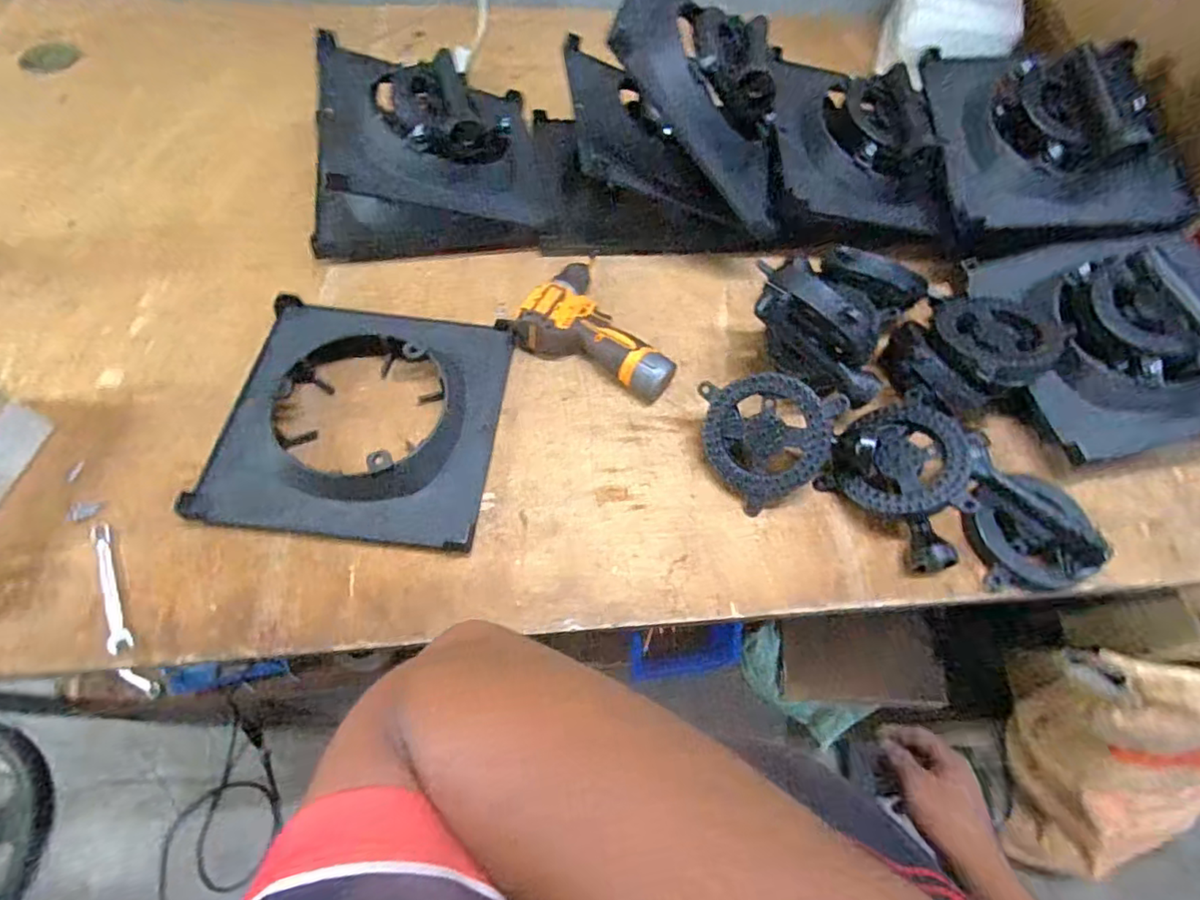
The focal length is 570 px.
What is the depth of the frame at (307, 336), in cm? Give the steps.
Opposite edges: (177, 499), (470, 546)
Real size across the line of sight ≈ 33.8 cm
Size in the image = √((470 - 177)² + (546 - 499)²) = 297 px
Depth = focal length · real size / size in the image = 570 · 33.8 / 297 = 64.9 cm
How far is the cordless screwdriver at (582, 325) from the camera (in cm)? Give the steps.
Opposite edges: (541, 283), (649, 404)
Real size across the line of sight ≈ 20.8 cm
Size in the image = √((649 - 541)² + (404 - 283)²) = 162 px
Depth = focal length · real size / size in the image = 570 · 20.8 / 162 = 73.2 cm
